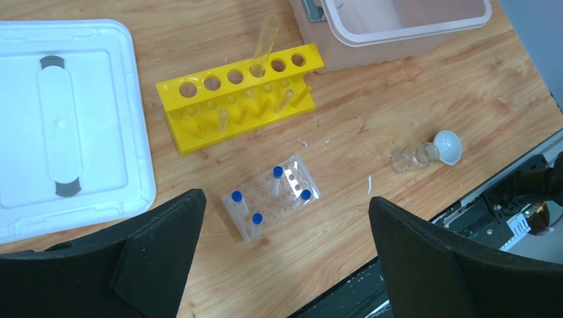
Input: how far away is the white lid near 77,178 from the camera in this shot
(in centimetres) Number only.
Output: 38.6
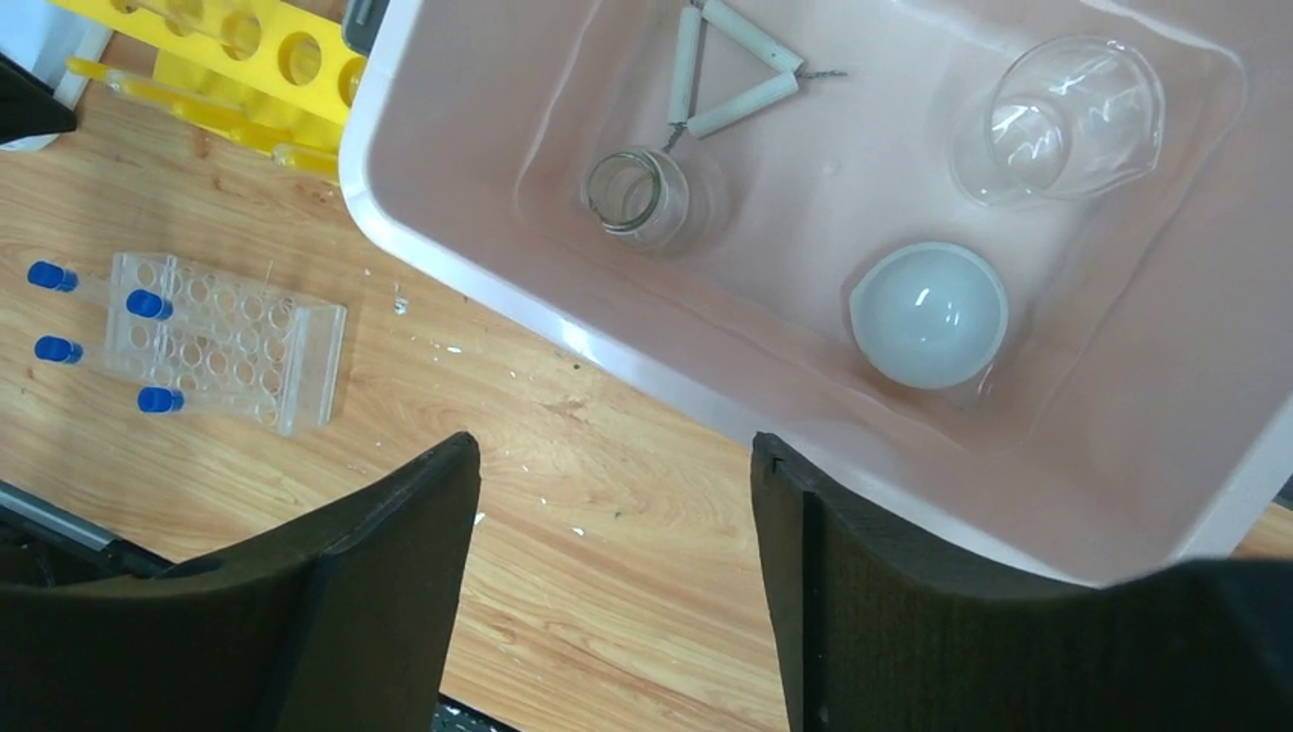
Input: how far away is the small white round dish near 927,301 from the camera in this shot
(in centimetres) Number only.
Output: 29.5
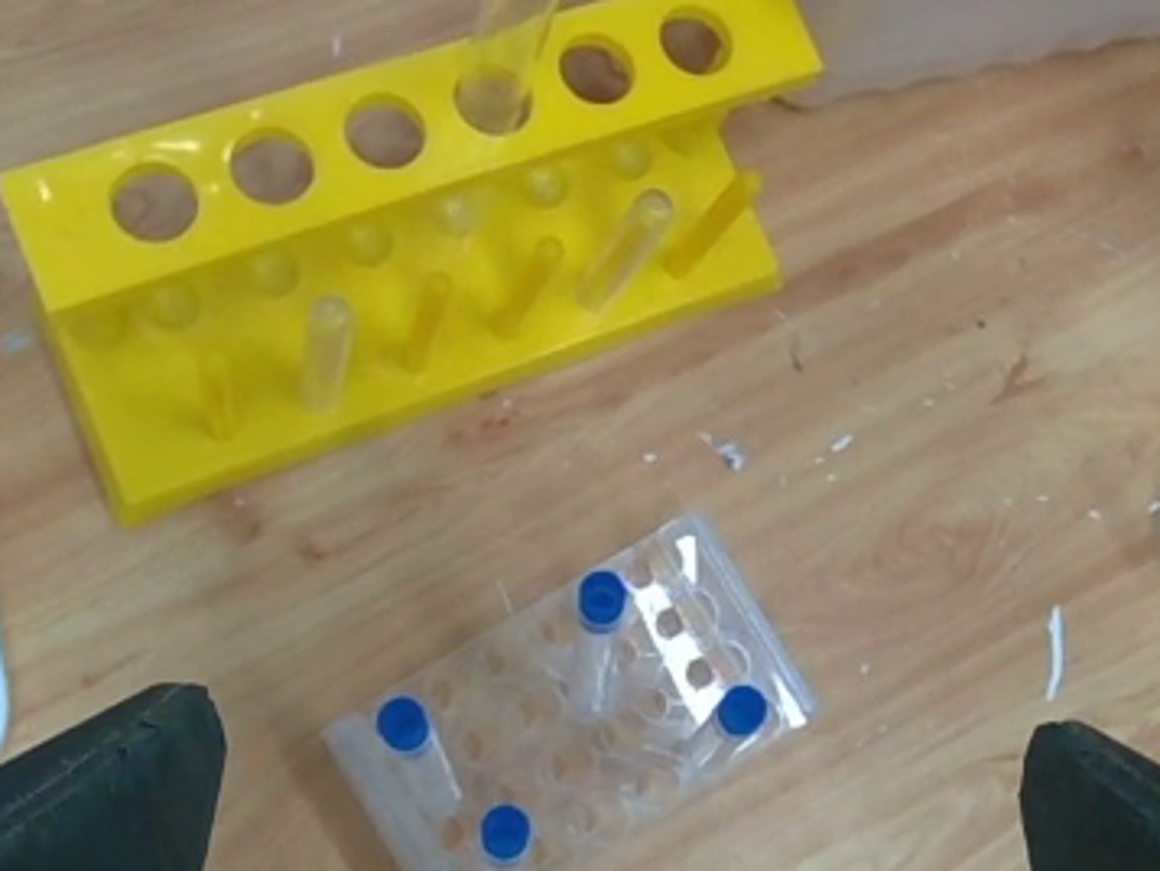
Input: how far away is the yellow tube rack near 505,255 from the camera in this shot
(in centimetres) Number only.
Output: 45.7
